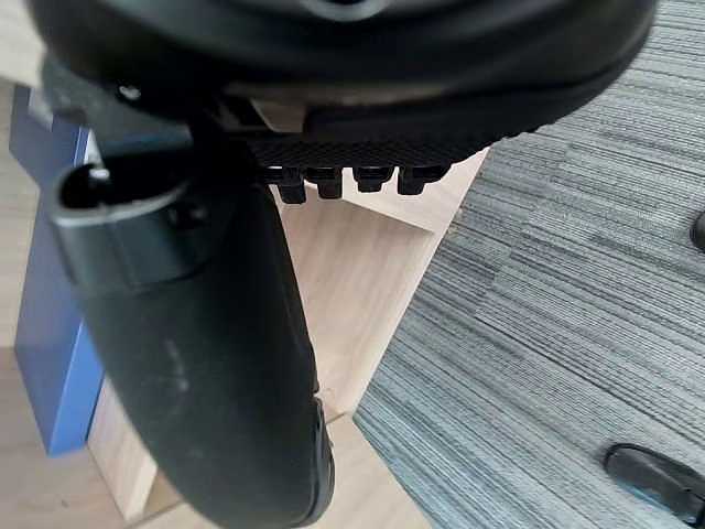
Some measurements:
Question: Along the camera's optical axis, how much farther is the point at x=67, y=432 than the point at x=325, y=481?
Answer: 287 mm.

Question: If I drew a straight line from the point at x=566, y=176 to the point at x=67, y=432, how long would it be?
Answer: 774 mm.

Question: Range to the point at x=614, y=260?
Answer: 497 mm.

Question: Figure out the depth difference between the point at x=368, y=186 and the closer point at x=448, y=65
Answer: 80 mm.

